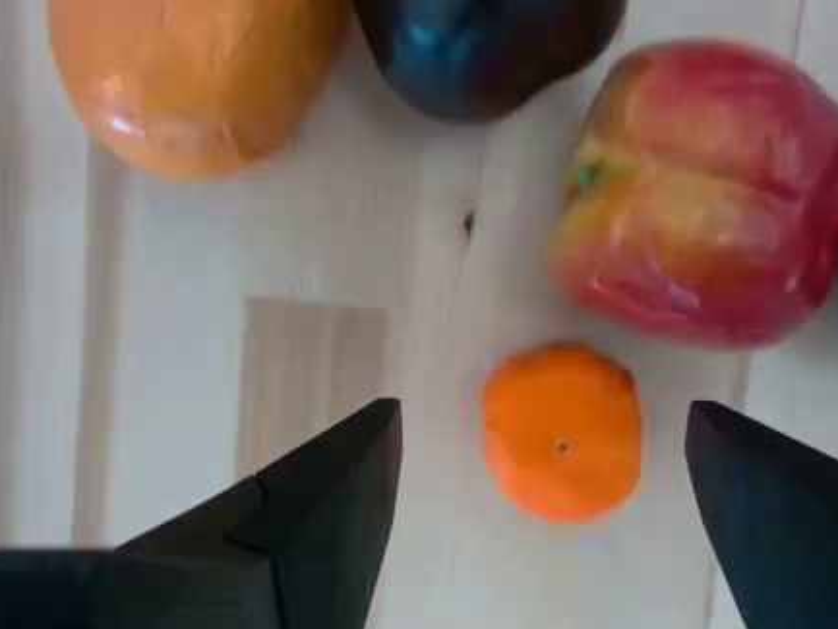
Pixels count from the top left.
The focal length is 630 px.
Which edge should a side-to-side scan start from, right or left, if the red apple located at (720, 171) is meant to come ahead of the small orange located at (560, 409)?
Right

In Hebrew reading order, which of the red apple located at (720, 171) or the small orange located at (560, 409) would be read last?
The small orange

